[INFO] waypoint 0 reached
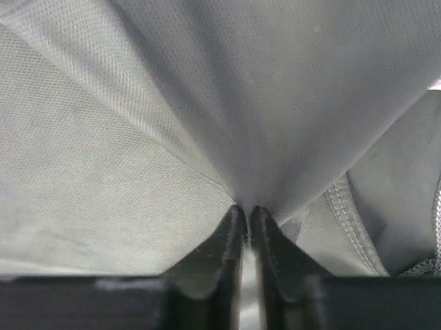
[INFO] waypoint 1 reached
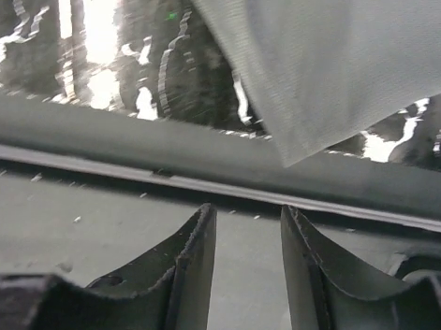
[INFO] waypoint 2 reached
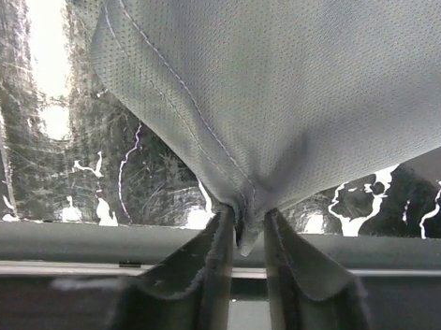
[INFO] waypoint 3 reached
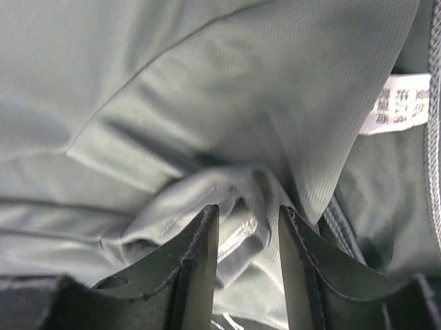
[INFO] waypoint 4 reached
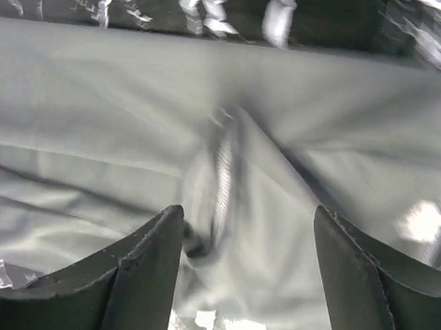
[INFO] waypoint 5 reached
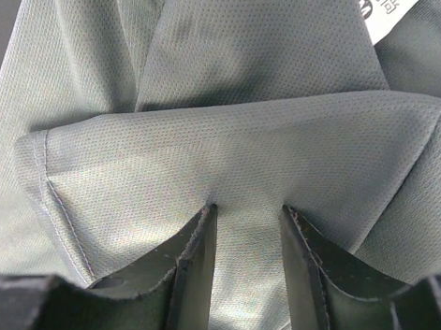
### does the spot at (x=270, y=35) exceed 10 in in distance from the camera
No.

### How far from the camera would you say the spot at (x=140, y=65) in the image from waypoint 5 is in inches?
5.6

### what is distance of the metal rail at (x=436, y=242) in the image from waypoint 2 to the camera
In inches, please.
7.2

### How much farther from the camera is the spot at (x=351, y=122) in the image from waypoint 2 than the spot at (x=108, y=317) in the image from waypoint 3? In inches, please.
3.2

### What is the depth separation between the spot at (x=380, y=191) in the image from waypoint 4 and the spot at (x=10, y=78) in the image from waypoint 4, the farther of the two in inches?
2.0

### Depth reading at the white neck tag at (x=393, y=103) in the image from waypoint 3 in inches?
5.4

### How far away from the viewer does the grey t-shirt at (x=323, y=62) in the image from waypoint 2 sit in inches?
4.6

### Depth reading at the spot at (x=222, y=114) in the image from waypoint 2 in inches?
4.9

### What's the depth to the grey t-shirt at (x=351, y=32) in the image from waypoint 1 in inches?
5.3

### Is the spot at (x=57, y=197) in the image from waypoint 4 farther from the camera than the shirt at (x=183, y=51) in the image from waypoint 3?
Yes.

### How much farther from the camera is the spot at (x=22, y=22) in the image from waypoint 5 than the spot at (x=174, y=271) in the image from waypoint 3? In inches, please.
2.6

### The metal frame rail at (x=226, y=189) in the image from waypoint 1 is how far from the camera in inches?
7.3

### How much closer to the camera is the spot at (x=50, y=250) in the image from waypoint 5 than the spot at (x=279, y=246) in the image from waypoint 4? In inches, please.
2.4

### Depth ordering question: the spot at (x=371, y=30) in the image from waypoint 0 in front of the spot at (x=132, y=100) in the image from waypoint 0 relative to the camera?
Yes.

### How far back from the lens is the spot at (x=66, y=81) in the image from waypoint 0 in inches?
6.6

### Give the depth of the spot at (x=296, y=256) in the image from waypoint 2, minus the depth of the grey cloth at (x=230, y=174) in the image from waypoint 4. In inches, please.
-6.2

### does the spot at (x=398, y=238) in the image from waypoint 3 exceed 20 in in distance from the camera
No.

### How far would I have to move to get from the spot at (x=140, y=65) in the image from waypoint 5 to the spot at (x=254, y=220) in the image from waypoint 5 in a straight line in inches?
2.9

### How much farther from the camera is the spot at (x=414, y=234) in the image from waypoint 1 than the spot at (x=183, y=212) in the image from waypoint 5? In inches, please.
1.6

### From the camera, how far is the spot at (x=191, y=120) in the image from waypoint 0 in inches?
6.3

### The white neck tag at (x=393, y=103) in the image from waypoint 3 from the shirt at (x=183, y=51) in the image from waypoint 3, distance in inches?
3.4

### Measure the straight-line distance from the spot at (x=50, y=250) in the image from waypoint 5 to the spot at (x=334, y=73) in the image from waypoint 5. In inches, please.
6.4

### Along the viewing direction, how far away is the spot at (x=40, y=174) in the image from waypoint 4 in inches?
12.5

